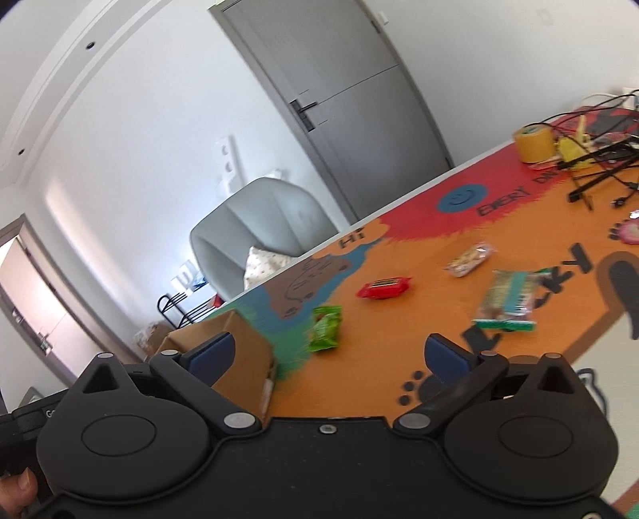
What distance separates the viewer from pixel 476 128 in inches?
50.96

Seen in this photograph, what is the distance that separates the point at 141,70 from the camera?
1466 mm

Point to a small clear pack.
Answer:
(469, 260)

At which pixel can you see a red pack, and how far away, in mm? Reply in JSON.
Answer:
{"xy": [383, 288], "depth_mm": 364}

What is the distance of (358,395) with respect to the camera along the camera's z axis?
10.89 inches

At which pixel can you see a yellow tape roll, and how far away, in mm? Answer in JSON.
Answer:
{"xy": [533, 143], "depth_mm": 395}

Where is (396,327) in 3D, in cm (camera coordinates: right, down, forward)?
(7.7, 7.2, 32.6)

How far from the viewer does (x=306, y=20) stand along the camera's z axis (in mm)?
1450

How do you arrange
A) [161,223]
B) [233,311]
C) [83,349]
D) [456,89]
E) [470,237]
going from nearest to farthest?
1. [233,311]
2. [470,237]
3. [456,89]
4. [161,223]
5. [83,349]

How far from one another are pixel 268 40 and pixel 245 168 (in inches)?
35.39

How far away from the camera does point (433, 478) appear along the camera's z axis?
0.040 metres

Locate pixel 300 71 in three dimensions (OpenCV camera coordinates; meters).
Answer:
(-0.178, -1.226, 1.616)

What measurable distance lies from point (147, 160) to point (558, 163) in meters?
2.282

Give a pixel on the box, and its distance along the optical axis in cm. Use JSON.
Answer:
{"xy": [244, 355], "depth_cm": 31.7}

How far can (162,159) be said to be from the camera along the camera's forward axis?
1796 mm

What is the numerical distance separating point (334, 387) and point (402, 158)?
190.1 centimetres

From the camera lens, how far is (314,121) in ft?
5.841

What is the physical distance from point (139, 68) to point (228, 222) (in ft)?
5.428

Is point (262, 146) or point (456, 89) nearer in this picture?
point (456, 89)

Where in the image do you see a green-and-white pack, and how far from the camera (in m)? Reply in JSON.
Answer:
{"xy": [507, 306], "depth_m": 0.234}

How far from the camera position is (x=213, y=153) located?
181.6 centimetres

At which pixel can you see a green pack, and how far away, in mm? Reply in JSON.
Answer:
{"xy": [326, 328], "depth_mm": 348}

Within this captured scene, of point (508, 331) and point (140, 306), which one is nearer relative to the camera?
point (508, 331)
